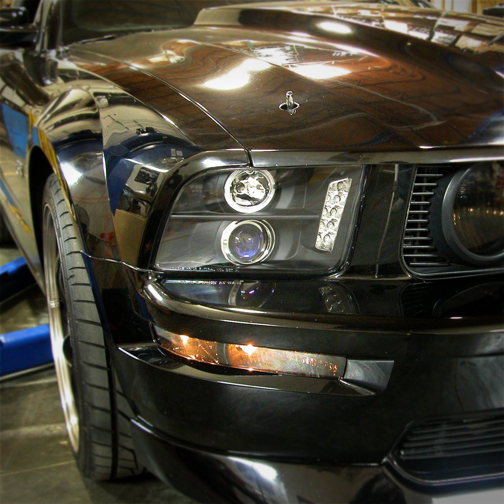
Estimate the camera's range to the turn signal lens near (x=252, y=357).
Relative to the camera, the turn signal lens near (x=252, y=357) sits at a depth of 153 centimeters.
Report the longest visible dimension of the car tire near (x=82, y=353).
The length of the car tire near (x=82, y=353) is about 62 centimeters.
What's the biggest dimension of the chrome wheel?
The real-world length of the chrome wheel comes to approximately 59 centimeters.
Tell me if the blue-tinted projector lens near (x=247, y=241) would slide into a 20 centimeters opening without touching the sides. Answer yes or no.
Yes
